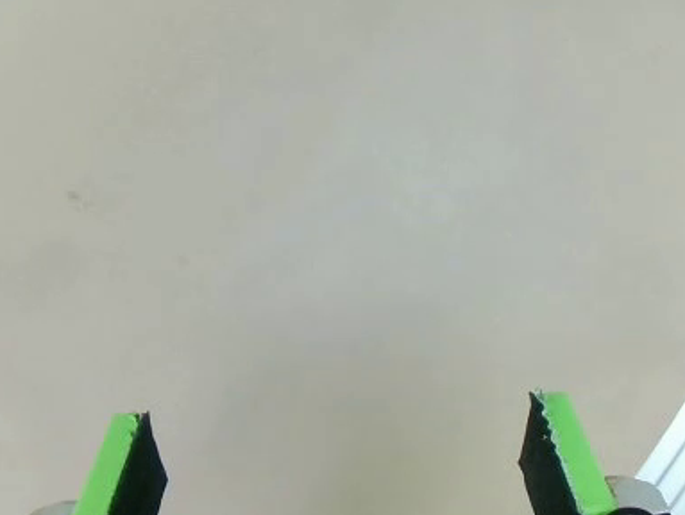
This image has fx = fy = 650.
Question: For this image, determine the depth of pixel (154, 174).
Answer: 0.420 metres from the camera.

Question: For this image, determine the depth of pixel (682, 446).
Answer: 0.545 metres from the camera.

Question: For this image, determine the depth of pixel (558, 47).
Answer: 0.416 metres from the camera.

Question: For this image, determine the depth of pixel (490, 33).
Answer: 0.418 metres from the camera.

